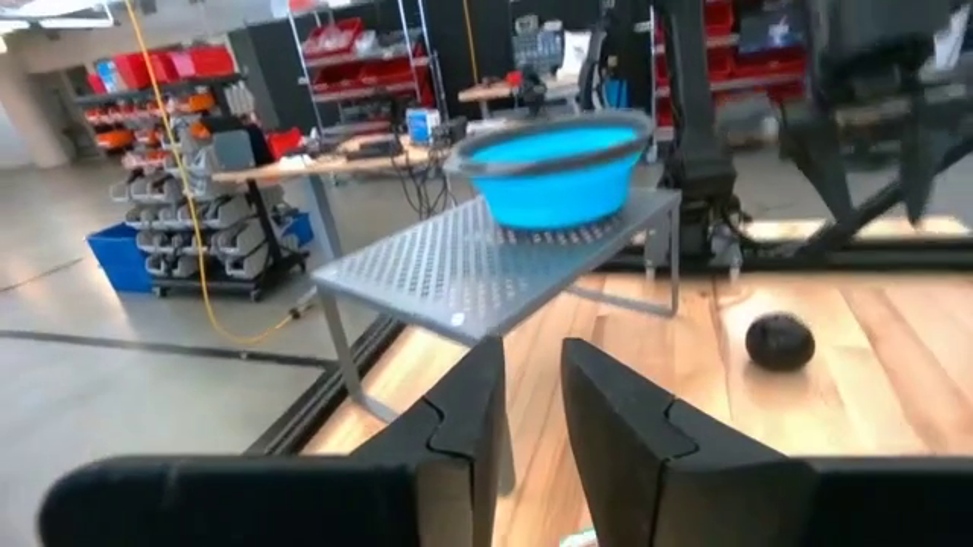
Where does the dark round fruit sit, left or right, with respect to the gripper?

right

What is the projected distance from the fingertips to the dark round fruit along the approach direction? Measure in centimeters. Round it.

approx. 32 centimetres

